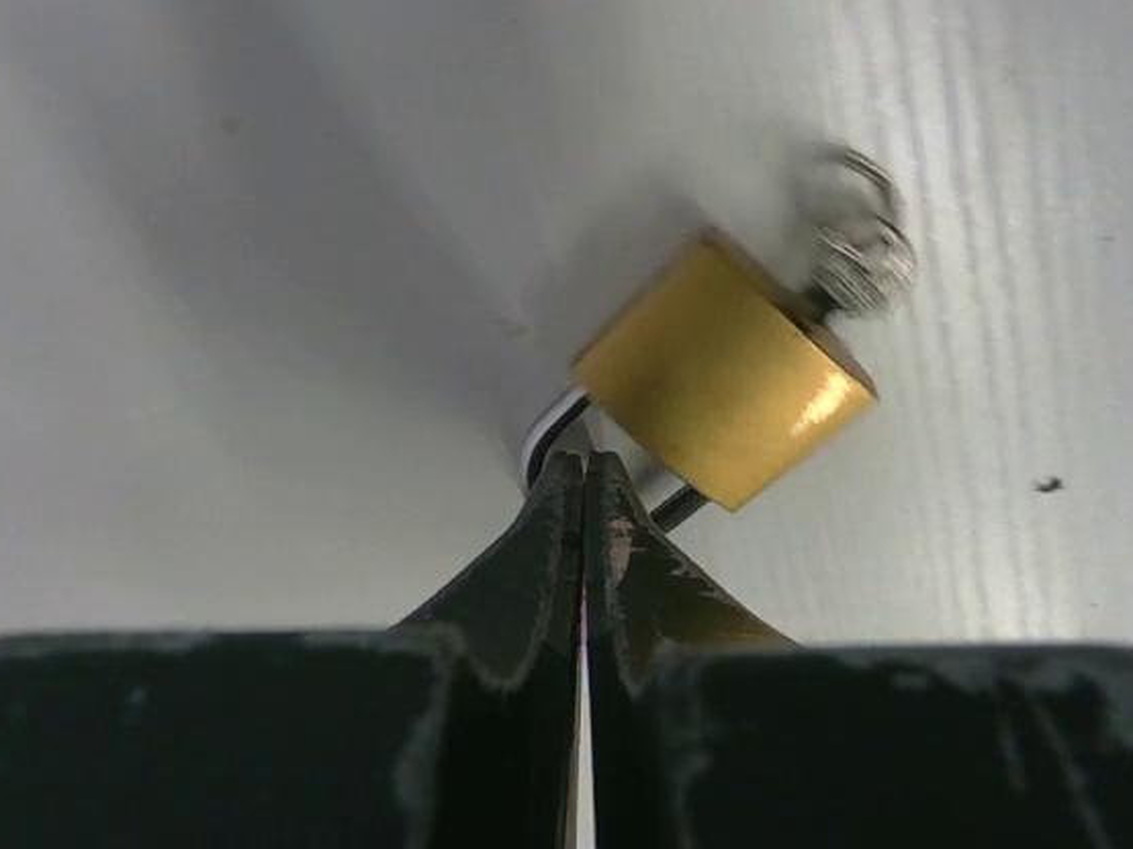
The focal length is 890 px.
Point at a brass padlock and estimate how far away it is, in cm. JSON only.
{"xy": [731, 383], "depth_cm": 13.2}
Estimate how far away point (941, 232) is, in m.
0.134
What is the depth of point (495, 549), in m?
0.103
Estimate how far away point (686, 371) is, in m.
0.133
